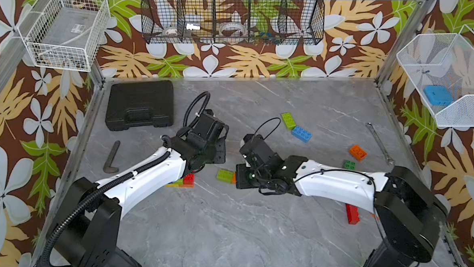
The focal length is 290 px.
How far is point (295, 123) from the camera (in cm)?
107.6
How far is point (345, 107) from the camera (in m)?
1.146
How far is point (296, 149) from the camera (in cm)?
102.4
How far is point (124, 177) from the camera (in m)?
0.493
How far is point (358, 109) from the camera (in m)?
1.145
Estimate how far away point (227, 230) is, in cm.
85.6
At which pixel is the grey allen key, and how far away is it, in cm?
(107, 167), 97.2 cm
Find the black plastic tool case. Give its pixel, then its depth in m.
(126, 107), 1.059 m
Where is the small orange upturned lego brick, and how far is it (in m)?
(356, 151), 1.000 m
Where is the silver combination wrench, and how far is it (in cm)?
(369, 123), 108.6 cm
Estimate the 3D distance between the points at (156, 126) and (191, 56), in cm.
32.0
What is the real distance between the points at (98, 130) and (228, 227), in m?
0.586
